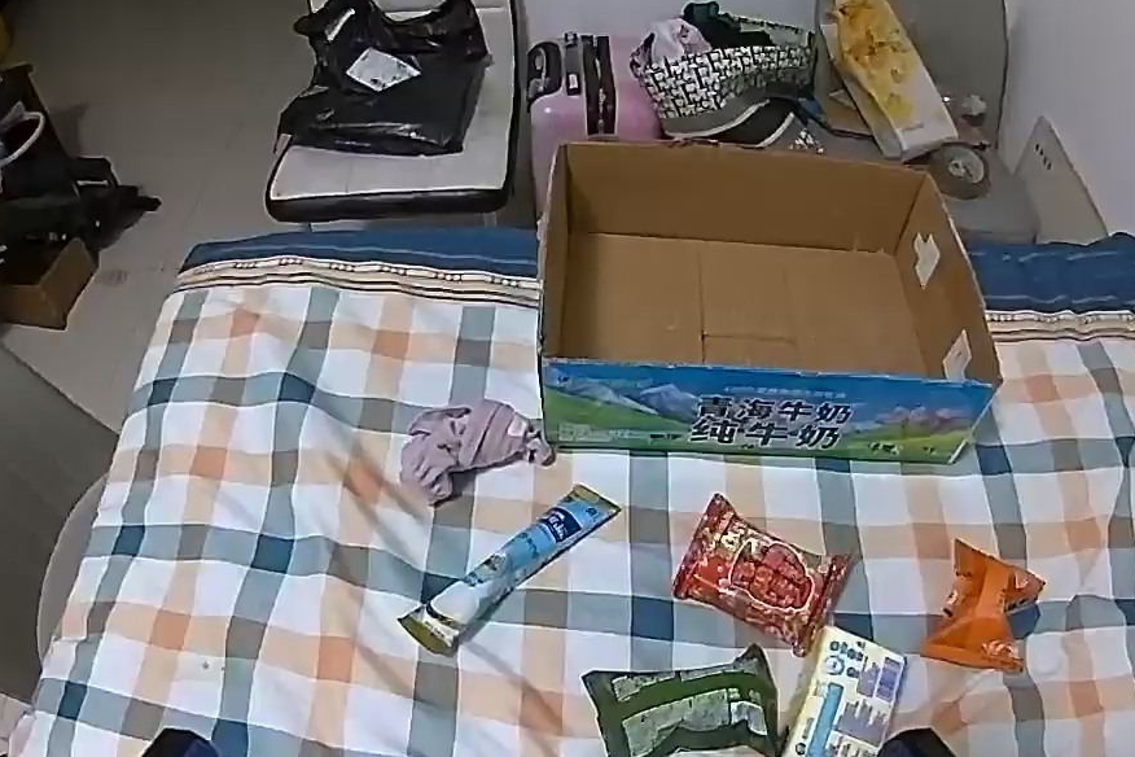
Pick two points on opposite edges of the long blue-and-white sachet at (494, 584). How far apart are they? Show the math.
Physical size ≈ 17.4 cm
Edge pixels: (417, 641), (609, 500)
Size in the image = √((609 − 417)² + (641 − 500)²) = 238 px
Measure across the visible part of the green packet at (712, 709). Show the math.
Physical size ≈ 11.8 cm
Edge pixels: (601, 733), (777, 695)
Size in the image = √((777 − 601)² + (733 − 695)²) = 180 px
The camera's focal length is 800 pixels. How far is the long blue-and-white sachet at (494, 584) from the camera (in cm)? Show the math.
Distance from the camera = focal length × physical size / size in the image = 800 × 17.4 / 238 = 58.5 cm
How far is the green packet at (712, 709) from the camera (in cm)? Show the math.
Distance from the camera = focal length × physical size / size in the image = 800 × 11.8 / 180 = 52.4 cm
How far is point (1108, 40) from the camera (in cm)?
87.9
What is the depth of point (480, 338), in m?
0.682
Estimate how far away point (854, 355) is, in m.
0.651
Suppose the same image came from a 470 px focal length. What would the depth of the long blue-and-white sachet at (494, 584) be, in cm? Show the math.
Distance from the camera = focal length × physical size / size in the image = 470 × 17.4 / 238 = 34.4 cm
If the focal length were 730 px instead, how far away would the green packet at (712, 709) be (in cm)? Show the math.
Distance from the camera = focal length × physical size / size in the image = 730 × 11.8 / 180 = 47.9 cm
